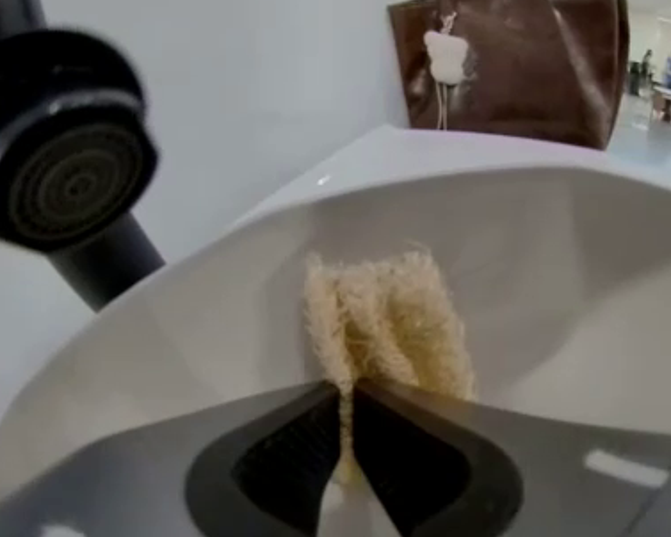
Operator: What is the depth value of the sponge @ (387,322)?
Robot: 11.2 cm.
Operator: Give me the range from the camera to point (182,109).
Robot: 17.3 cm.
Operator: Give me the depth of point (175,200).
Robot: 19.3 cm.
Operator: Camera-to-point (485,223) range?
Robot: 9.5 cm.
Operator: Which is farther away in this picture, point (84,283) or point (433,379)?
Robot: Point (433,379).
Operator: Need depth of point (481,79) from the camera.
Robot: 31.5 cm.
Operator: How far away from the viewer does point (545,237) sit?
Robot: 8.8 cm.
